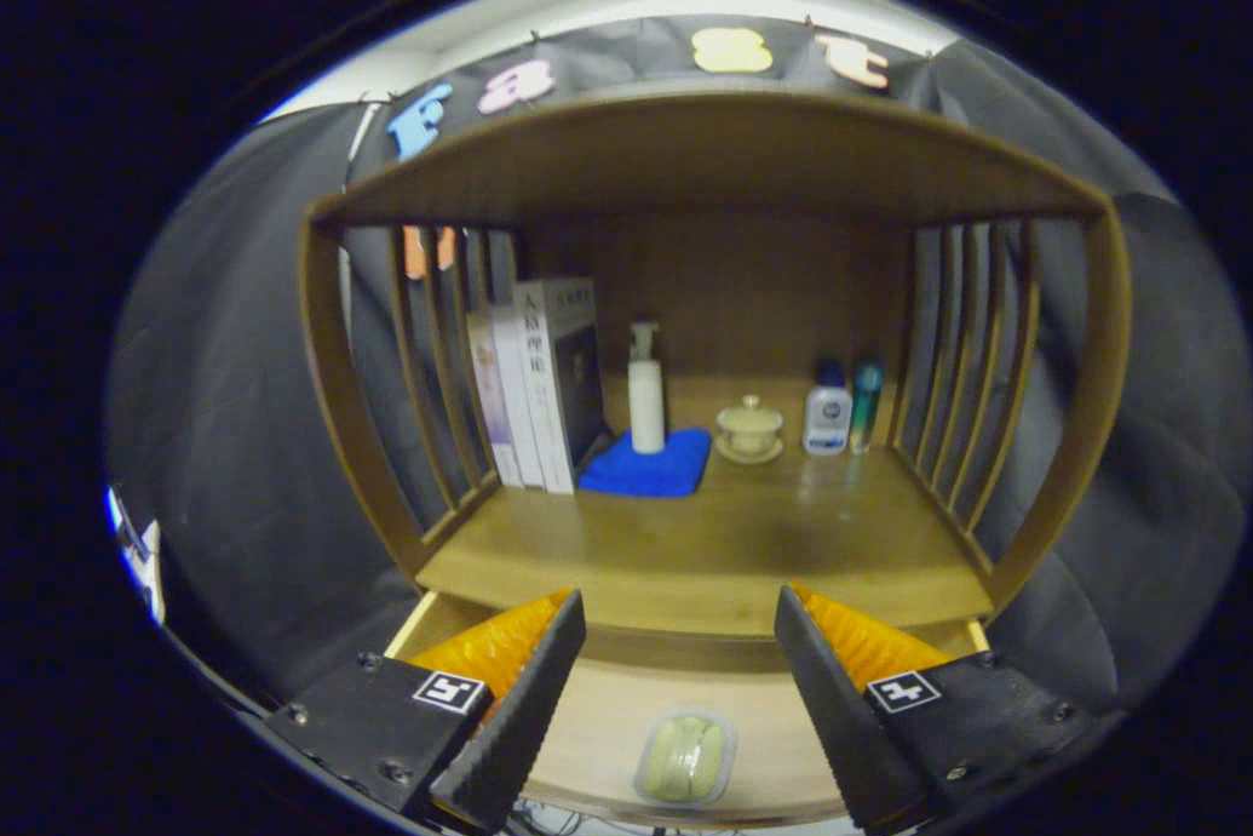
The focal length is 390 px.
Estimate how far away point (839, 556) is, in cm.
31.8
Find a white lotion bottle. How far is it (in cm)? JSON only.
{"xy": [645, 389], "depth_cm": 49.0}
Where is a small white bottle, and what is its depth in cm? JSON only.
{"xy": [828, 401], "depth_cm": 47.2}
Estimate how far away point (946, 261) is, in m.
0.309
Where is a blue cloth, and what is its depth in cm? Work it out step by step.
Pixel: (630, 474)
Opposite edges: (586, 469), (705, 461)
Span in the image = √((705 - 586)² + (469 - 461)²) = 119 px
Physical span ≈ 14.3 cm
Depth = focal length · physical span / span in the image = 390 · 14.3 / 119 = 46.9 cm
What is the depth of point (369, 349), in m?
0.801
